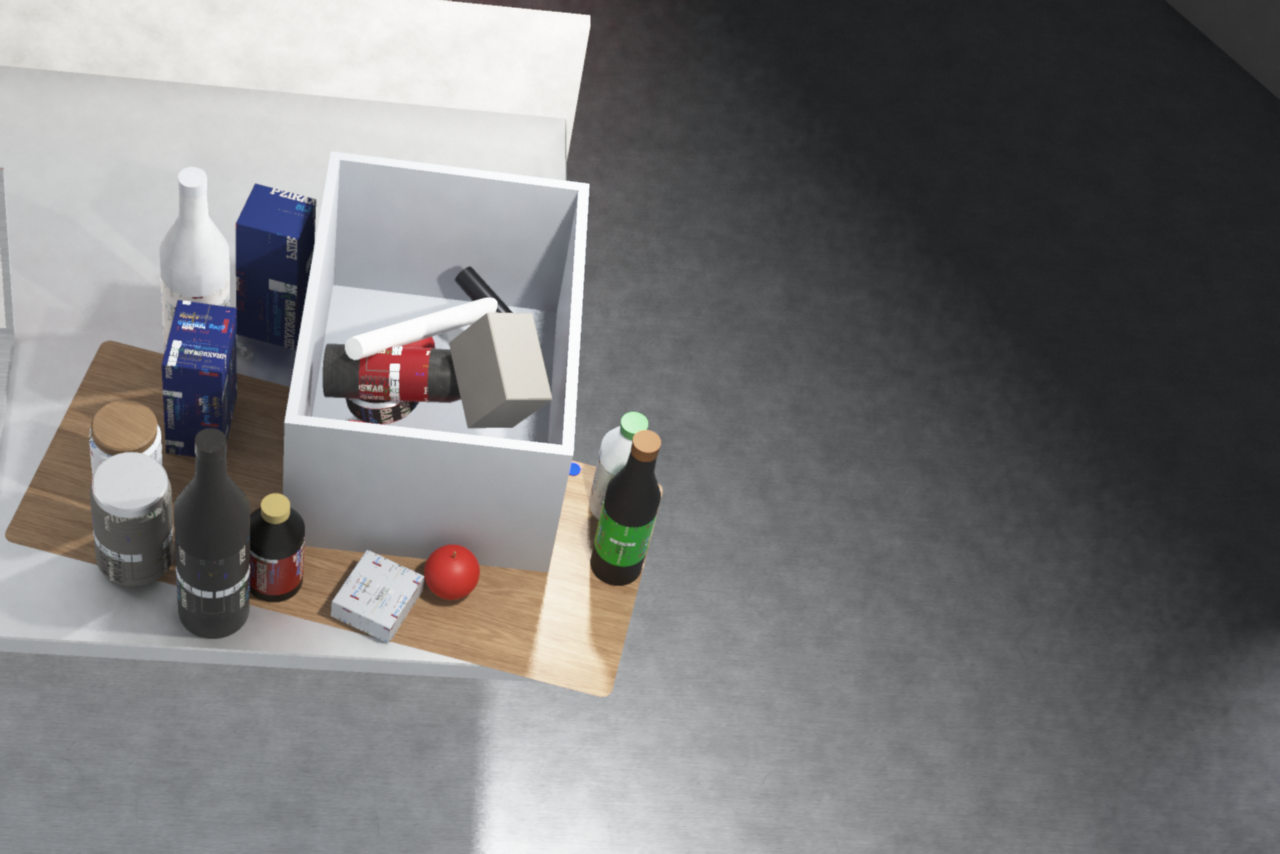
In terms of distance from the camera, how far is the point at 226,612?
2170mm

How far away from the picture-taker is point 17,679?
2.926 m

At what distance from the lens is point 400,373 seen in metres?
2.246

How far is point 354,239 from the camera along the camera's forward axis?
2.467m

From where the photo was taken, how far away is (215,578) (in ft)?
6.934

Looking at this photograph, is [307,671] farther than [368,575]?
Yes

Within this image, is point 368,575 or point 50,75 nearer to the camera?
point 368,575

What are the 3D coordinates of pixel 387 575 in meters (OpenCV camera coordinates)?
(-0.276, 0.163, 2.250)

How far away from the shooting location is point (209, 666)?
2985 mm

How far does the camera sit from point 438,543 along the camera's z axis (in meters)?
2.283

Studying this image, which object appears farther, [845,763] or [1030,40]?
[1030,40]

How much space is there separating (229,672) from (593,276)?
0.995 meters

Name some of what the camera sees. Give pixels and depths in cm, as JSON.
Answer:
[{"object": "bottle", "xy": [276, 550], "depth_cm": 216.7}]

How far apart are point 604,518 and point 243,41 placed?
86.6 centimetres

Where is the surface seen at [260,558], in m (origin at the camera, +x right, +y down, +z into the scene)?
(-0.402, 0.139, 2.180)

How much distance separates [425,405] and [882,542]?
1.104m

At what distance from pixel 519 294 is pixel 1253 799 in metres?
1.424

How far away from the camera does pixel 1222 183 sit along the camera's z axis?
13.018 ft
